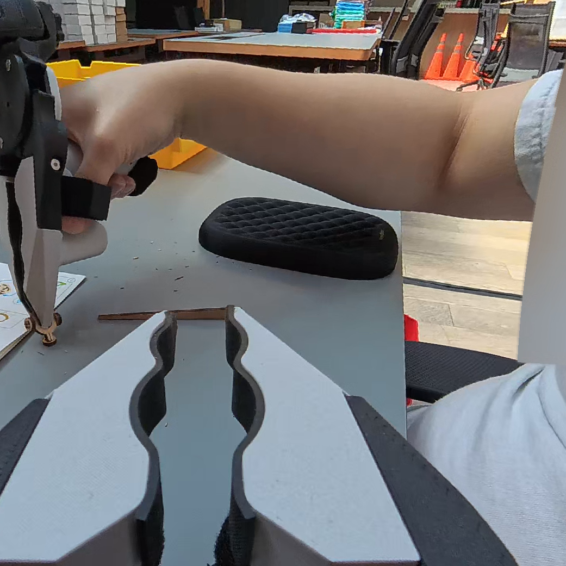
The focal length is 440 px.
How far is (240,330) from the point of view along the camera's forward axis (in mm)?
119

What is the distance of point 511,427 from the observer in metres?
0.259

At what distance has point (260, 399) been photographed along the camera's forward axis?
0.092 meters

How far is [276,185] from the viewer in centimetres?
60.6

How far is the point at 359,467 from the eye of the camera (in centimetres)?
7.8

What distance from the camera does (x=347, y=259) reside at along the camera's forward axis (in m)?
0.392

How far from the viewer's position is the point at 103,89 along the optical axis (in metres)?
0.284

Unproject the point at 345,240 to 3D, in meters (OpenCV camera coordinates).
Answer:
(0.050, -0.033, 0.417)

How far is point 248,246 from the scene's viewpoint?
40.0 cm

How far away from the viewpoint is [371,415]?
0.302 ft
